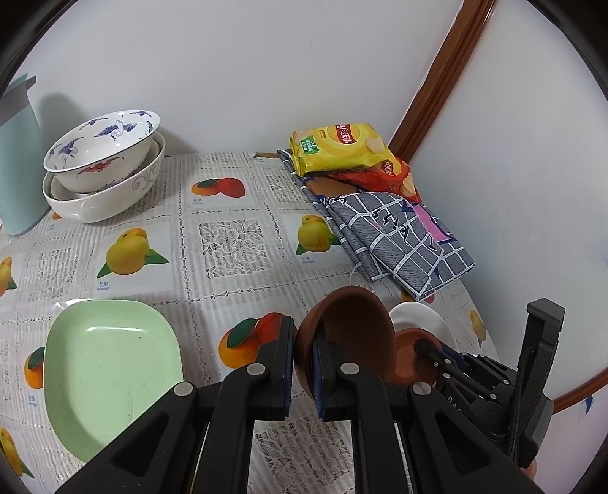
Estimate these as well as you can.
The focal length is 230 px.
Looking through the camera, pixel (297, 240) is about 31.1 cm away.
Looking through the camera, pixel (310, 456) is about 16.0 cm away.
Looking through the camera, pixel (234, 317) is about 22.2 cm away.
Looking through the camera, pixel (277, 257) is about 28.4 cm away.
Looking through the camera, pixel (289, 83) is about 34.1 cm away.
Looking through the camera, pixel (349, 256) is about 32.8 cm away.
